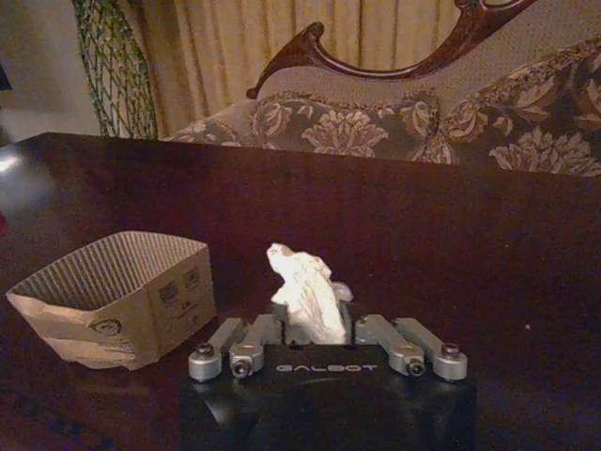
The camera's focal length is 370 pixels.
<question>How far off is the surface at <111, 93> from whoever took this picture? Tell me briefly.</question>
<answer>Roughly 1.91 m from the viewpoint.</answer>
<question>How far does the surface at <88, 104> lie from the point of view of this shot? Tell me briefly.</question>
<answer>Looks like 2.57 m.</answer>
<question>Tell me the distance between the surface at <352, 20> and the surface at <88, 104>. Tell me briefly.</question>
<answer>approx 1.89 m</answer>
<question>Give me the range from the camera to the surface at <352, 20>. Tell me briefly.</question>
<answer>About 1.89 m from the camera.</answer>
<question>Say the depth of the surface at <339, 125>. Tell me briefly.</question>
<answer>Depth: 1.37 m.</answer>
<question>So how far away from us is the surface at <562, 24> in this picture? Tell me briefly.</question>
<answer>Depth: 1.14 m.</answer>
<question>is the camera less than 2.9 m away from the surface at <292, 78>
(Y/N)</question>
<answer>Y.</answer>
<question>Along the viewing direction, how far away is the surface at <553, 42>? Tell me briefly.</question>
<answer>Looks like 1.14 m.</answer>
